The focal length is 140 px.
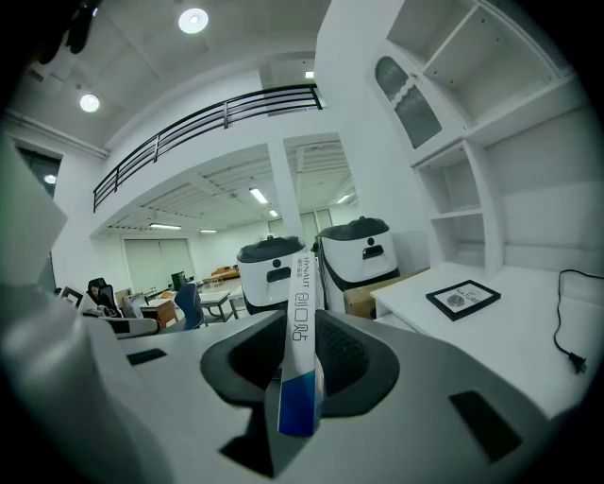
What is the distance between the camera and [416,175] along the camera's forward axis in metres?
0.519

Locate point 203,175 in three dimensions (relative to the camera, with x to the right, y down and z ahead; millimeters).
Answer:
(-1817, -1226, 2227)

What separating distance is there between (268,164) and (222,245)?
441.0cm

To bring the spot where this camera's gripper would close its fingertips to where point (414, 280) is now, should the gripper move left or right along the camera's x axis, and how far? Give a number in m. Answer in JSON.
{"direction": "right", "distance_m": 0.495}

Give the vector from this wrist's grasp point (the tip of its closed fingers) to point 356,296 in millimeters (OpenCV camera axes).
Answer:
(293, 233, 577)

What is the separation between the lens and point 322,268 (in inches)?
47.00

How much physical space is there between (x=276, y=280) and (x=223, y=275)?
536.9 cm

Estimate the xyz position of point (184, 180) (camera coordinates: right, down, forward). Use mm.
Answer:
(-1885, -989, 1835)

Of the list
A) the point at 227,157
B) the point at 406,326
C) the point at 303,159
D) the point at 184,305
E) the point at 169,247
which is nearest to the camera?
the point at 406,326

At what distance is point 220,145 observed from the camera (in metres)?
1.584

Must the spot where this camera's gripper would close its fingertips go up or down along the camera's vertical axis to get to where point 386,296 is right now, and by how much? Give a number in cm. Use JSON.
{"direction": "down", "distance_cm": 15.5}

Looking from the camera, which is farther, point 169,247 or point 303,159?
point 169,247

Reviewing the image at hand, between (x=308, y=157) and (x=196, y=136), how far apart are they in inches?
80.54

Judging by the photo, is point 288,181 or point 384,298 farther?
point 288,181

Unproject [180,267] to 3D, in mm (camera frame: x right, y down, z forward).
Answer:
(-5021, 1088, 4896)

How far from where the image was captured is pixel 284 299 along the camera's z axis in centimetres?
86.8

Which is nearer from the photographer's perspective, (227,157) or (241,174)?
(227,157)

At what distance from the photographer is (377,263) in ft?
2.953

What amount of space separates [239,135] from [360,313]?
2.311 meters

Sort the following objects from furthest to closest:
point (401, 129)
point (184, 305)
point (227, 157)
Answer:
point (227, 157), point (184, 305), point (401, 129)

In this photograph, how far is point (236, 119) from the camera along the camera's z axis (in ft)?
5.773

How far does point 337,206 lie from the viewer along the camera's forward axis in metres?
6.104

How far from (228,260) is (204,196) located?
3334 mm

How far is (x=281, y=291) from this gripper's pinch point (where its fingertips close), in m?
0.822

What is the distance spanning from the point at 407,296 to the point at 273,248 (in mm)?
739

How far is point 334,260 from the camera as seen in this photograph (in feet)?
3.262

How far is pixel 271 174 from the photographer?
9.700 ft
